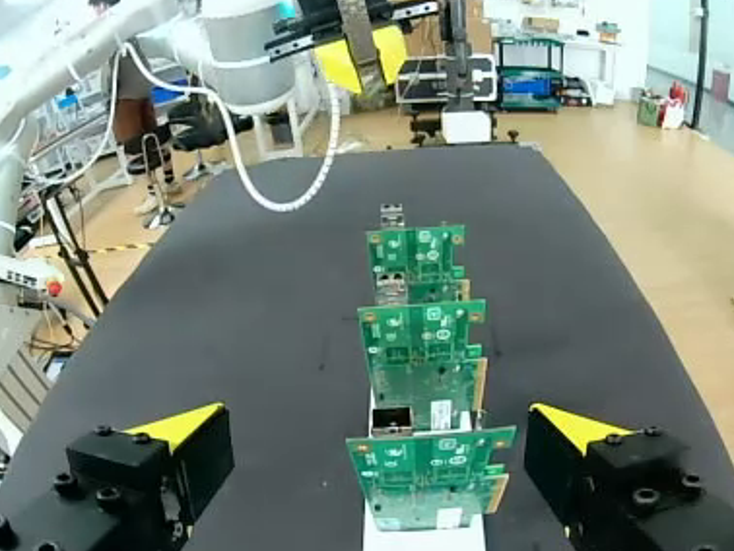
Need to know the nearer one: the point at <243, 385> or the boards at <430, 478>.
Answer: The boards at <430, 478>.
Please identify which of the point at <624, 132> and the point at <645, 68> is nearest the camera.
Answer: The point at <624, 132>.
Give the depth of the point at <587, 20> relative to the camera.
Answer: 10.3 feet.
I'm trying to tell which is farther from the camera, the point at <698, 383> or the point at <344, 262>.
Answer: The point at <698, 383>.
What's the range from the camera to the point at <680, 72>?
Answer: 9.5 feet.
